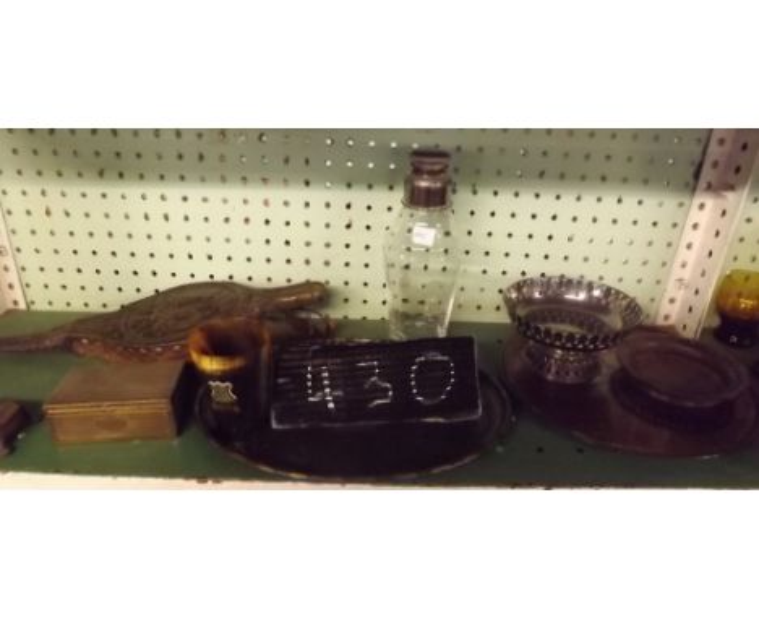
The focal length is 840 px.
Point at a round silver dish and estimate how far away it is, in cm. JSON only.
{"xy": [570, 323], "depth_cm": 98.0}
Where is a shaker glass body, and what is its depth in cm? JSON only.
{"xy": [420, 271], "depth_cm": 104.1}
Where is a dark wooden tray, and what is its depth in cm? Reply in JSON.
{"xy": [364, 443], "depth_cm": 83.6}
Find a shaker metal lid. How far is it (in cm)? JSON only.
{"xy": [427, 179], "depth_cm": 86.0}
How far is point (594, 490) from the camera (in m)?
0.79
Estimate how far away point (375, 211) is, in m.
1.00
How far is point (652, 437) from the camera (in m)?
0.85
